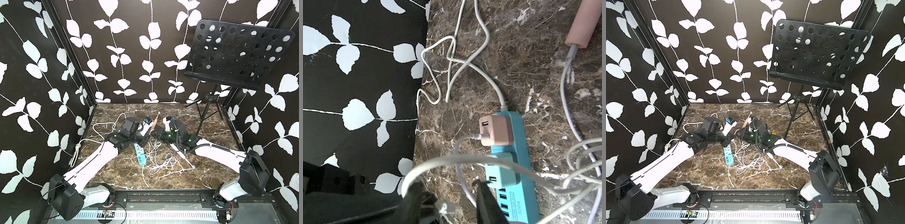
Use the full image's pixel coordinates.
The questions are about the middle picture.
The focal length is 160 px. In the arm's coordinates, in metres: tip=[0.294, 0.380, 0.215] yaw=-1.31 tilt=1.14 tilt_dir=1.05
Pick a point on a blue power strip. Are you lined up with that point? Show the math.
Blue power strip: at (521, 151)
Going straight down, the gripper lands at: (583, 160)
Offset right in the image ≈ -0.070 m
Offset up in the image ≈ 0.004 m
Image right, in the arm's axes = (cos(yaw), sin(yaw)) = (cos(-1.31), sin(-1.31)) = (0.258, -0.966)
Image up, in the arm's axes = (-sin(yaw), cos(yaw)) = (0.966, 0.258)
Move = offset right · image right + offset up · image up = -0.070 · (0.258, -0.966) + 0.004 · (0.966, 0.258) = (-0.014, 0.069) m
Goal = tip + move = (0.294, 0.380) + (-0.014, 0.069) = (0.280, 0.449) m
Distance to move = √((-0.014)² + 0.069²) = 0.070 m
Lined up (within 0.02 m)? 0.070 ≥ 0.02, so no
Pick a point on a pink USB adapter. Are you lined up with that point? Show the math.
Pink USB adapter: at (496, 130)
Going straight down, the gripper lands at: (583, 160)
Offset right in the image ≈ -0.072 m
Offset up in the image ≈ 0.033 m
Image right, in the arm's axes = (cos(yaw), sin(yaw)) = (cos(-1.31), sin(-1.31)) = (0.258, -0.966)
Image up, in the arm's axes = (-sin(yaw), cos(yaw)) = (0.966, 0.258)
Move = offset right · image right + offset up · image up = -0.072 · (0.258, -0.966) + 0.033 · (0.966, 0.258) = (0.013, 0.078) m
Goal = tip + move = (0.294, 0.380) + (0.013, 0.078) = (0.307, 0.458) m
Distance to move = √(0.013² + 0.078²) = 0.079 m
Lined up (within 0.02 m)? 0.079 ≥ 0.02, so no
